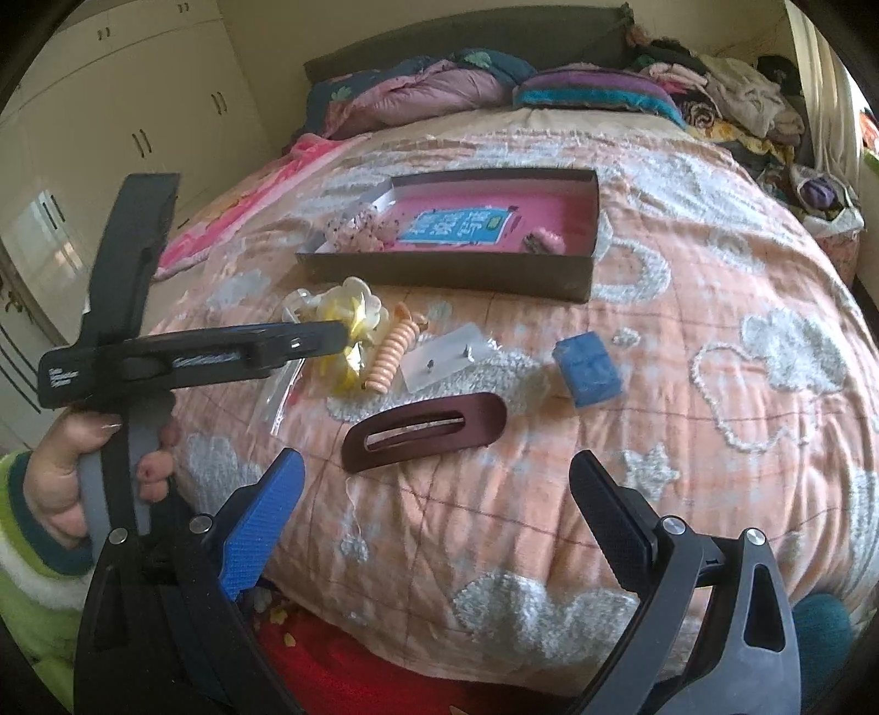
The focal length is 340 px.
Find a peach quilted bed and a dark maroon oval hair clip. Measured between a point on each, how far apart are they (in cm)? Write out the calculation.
Peach quilted bed: pixel (687, 308), depth ≈ 20.7 cm
Dark maroon oval hair clip: pixel (423, 432), depth ≈ 18.7 cm
Offset in the image plane ≈ 21.7 cm
Depth offset = 20.7 − 18.7 = 2.0 cm
Distance = √(offset in the image plane² + depth offset²) = √(21.7² + 2.0²) = 21.8 cm
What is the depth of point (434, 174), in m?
0.43
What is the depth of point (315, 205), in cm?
56.3
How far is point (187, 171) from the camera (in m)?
1.64
